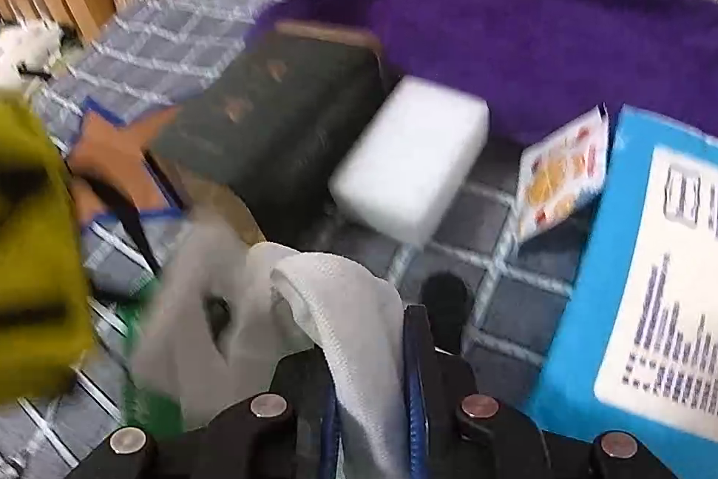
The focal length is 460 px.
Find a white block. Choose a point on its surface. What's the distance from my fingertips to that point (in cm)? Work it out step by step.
Where the fingertips would meet: at (378, 327), depth ≈ 12.9 cm
White block: at (410, 158), depth ≈ 21.7 cm
Forward = object depth − fingertip depth = 21.7 − 12.9 = 8.8 cm
Right of the fingertips ≈ 1.6 cm
Down from the fingertips ≈ -5.8 cm
Distance = √(forward² + right² + down²) = √(8.8² + 1.6² + (-5.8)²) = 10.7 cm
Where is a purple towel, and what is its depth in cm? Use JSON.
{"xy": [557, 47], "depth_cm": 30.8}
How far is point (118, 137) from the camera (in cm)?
31.4
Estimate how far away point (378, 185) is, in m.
0.213
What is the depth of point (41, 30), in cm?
95.0
